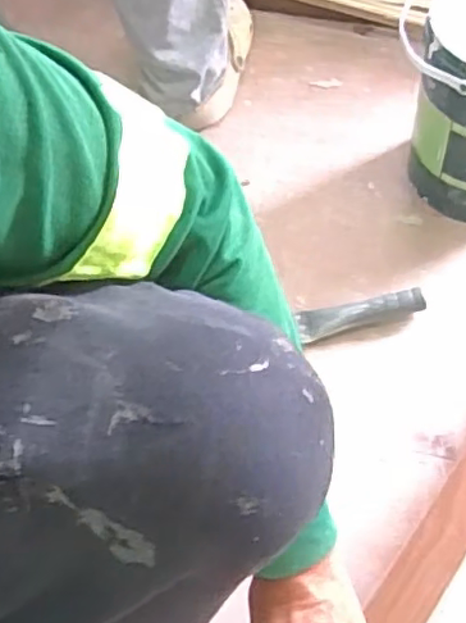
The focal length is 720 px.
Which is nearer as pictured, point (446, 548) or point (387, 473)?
point (446, 548)

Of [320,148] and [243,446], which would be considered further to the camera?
[320,148]

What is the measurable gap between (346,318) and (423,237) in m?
0.14

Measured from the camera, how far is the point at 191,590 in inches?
11.80

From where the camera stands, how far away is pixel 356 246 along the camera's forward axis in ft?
2.53

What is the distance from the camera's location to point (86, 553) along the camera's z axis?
11.29 inches

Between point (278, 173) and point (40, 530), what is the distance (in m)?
0.62

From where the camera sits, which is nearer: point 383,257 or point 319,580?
point 319,580

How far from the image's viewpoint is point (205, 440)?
275 millimetres

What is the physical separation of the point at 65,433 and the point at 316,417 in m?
0.11

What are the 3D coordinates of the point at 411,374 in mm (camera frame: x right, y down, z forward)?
(175, 62, 694)

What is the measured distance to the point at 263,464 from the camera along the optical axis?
278mm

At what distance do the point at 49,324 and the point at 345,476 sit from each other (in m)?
0.42

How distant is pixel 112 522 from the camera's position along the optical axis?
0.28 m

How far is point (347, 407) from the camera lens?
0.69 metres

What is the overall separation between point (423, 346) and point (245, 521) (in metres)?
0.47

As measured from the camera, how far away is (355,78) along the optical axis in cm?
89.7

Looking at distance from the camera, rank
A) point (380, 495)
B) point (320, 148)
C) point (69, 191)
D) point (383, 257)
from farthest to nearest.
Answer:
point (320, 148) > point (383, 257) > point (380, 495) > point (69, 191)

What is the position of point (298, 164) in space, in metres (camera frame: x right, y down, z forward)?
(0.079, -0.174, 0.841)

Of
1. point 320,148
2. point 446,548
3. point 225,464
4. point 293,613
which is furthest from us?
point 320,148

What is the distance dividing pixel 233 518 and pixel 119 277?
134 mm

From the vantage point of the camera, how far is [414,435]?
0.67m

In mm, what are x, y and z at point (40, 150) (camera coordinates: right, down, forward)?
(-74, -63, 284)
